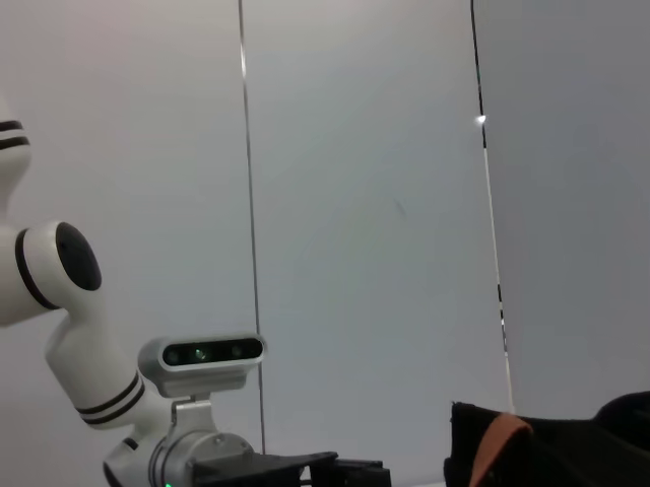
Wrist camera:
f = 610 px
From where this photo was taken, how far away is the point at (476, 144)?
Estimated at 1005 mm.
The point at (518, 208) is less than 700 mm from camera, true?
no
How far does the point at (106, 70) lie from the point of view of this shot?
It's roughly 838 mm from the lens.
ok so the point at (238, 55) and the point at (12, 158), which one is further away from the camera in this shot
It would be the point at (238, 55).
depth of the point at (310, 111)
925 mm or so.
